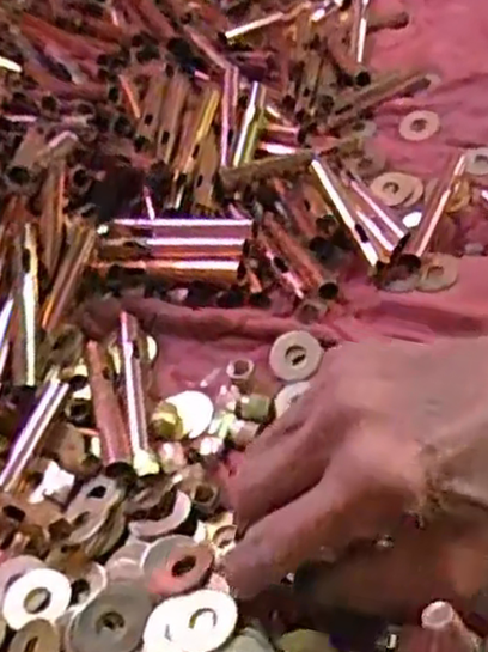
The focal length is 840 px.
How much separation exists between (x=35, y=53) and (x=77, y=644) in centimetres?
39.6

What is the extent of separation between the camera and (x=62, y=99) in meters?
0.50

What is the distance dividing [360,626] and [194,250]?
21.8cm

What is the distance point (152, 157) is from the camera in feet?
1.55

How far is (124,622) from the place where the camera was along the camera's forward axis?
12.50 inches

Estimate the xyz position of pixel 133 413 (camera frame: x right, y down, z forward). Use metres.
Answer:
(-0.049, 0.040, 0.402)

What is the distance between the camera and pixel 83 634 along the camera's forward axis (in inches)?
12.56

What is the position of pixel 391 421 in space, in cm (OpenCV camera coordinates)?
(4.8, 3.1, 26.7)

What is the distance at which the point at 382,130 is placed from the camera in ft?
1.70

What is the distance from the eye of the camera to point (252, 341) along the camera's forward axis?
1.377 feet

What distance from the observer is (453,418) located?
27.1 centimetres

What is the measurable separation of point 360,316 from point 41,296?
0.536 ft

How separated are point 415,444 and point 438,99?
1.058ft

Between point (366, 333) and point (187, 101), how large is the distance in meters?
0.20

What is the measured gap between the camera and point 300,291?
16.90 inches

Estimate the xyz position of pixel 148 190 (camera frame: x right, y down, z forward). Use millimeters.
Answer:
(-50, -75, 478)

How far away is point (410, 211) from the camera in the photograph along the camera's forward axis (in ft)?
1.51
